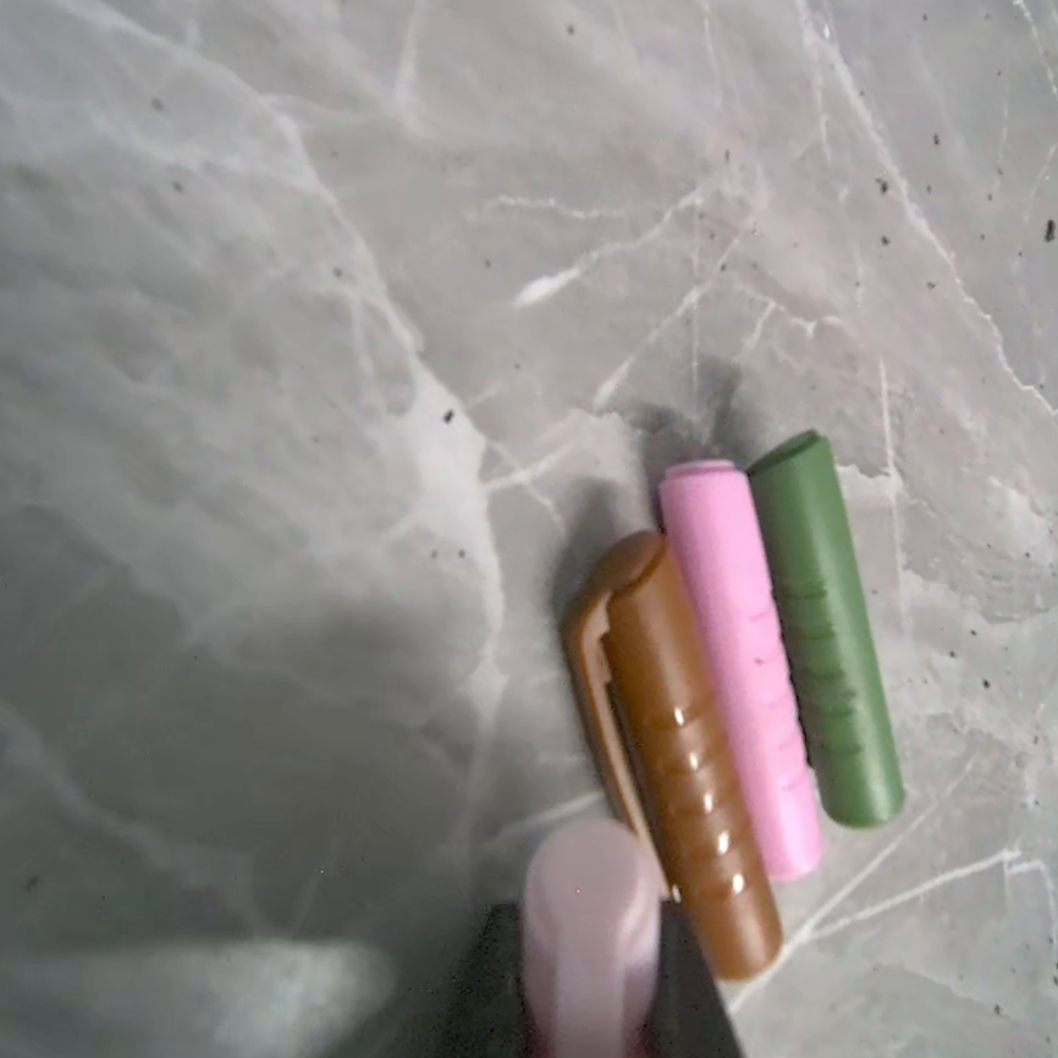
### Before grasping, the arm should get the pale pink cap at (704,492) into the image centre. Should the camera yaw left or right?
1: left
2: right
2

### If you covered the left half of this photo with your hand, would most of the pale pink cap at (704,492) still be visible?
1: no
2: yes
2

